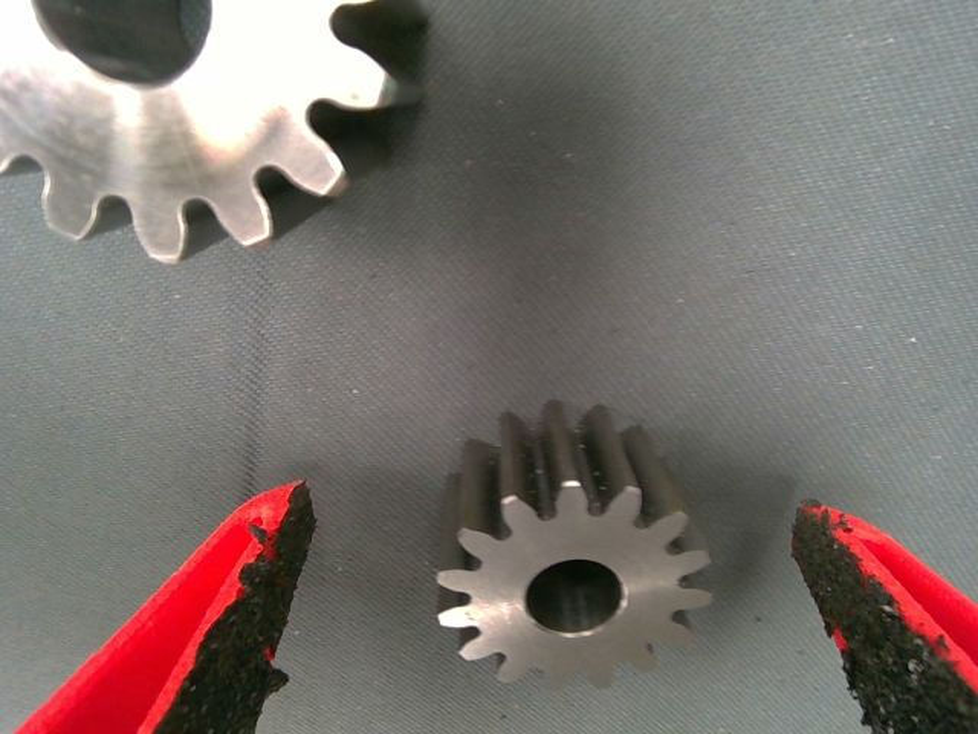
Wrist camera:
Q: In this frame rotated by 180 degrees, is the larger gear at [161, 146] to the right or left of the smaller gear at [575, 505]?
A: right
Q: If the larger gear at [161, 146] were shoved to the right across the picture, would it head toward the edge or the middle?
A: the middle
